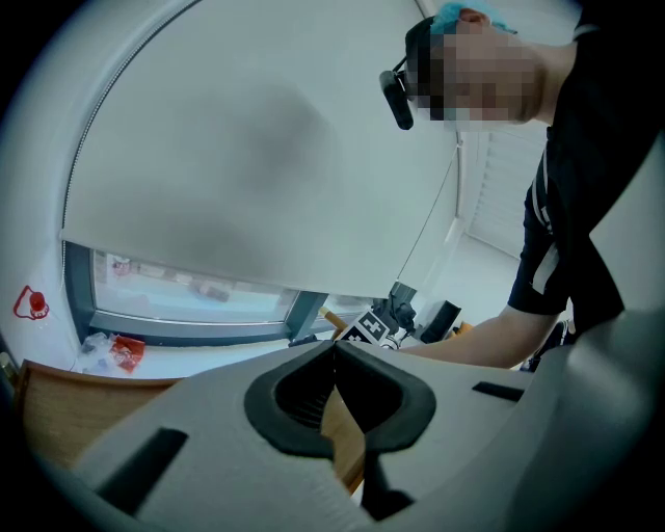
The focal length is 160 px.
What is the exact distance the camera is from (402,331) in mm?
2088

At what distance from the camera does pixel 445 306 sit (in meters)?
2.929

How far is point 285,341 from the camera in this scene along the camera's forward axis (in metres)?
0.759

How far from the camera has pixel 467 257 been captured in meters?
2.923

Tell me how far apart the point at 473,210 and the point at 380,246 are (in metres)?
2.976

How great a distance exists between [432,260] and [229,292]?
256.4cm

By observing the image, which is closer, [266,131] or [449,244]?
[266,131]

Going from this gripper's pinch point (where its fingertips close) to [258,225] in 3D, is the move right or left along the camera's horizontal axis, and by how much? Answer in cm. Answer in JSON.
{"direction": "left", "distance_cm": 20.0}

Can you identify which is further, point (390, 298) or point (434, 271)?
point (434, 271)

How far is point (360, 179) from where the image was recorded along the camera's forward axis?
0.535 m

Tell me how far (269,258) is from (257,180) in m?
0.212

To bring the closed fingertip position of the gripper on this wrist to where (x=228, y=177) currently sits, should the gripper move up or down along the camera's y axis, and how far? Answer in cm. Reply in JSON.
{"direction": "up", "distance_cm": 24.0}

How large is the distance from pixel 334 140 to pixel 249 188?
0.285 metres

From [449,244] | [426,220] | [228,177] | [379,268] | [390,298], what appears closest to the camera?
[228,177]

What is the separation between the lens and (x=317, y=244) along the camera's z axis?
53.6cm

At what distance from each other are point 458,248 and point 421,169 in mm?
3208

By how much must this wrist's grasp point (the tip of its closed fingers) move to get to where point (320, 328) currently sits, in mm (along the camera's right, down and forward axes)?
(-92, 376, 872)

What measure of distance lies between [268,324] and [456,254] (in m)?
3.919

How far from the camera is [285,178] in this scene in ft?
1.194

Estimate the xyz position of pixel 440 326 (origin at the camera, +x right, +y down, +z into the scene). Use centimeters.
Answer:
(228.2, 136.0, 285.7)

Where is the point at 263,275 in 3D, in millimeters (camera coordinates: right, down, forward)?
(-207, 37, 442)

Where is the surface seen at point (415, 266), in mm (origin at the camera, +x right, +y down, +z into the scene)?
(861, 32, 1548)

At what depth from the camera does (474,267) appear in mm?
2814

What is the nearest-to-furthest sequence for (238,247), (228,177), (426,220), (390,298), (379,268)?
(228,177) → (238,247) → (379,268) → (426,220) → (390,298)

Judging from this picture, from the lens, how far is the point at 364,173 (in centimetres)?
53.4

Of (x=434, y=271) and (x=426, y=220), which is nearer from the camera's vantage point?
(x=426, y=220)

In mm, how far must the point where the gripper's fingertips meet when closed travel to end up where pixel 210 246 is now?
368
